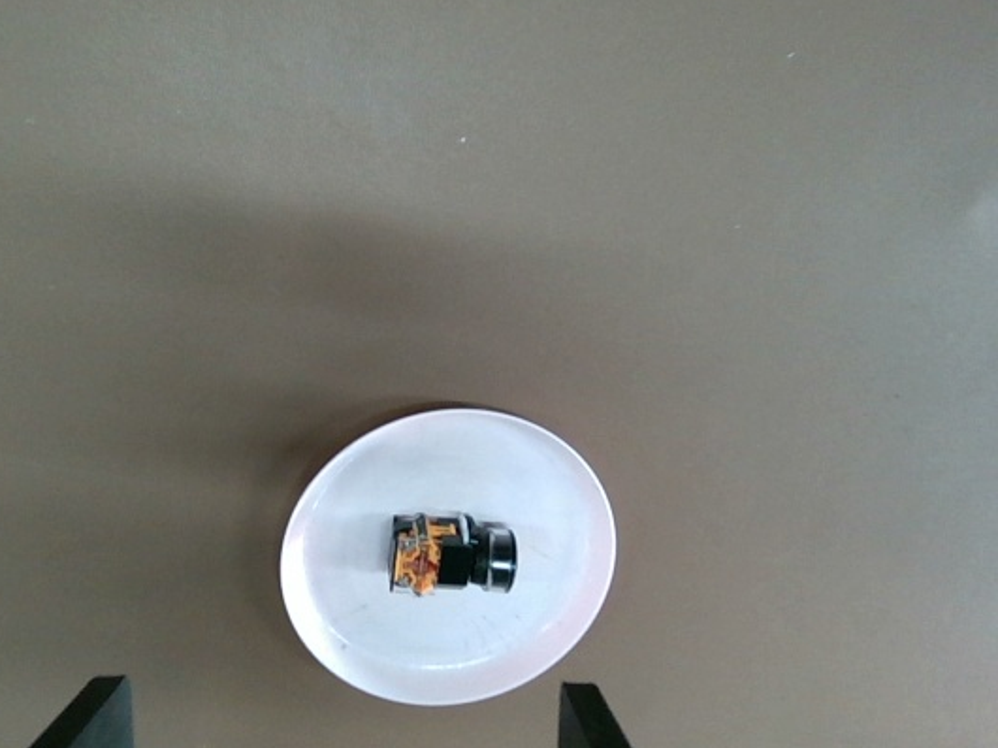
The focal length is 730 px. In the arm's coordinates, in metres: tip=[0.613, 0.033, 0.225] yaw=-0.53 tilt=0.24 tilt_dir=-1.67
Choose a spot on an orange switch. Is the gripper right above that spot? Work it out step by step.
Orange switch: pixel (450, 551)
Spot straight below the gripper: (329, 408)
Gap right in the picture ≈ 0.059 m
Gap up in the picture ≈ -0.072 m
Picture right, in the arm's axes = (cos(yaw), sin(yaw)) = (cos(-0.53), sin(-0.53)) = (0.863, -0.506)
Picture up, in the arm's axes = (-sin(yaw), cos(yaw)) = (0.506, 0.863)
Move = gap right × picture right + gap up × picture up = 0.059 × (0.863, -0.506) + (-0.072) × (0.506, 0.863) = (0.014, -0.092) m
Target = tip + move = (0.613, 0.033) + (0.014, -0.092) = (0.627, -0.059) m
Length of the move = √(0.014² + (-0.092)²) = 0.093 m
Lined up (within 0.02 m)? 0.093 ≥ 0.02, so no
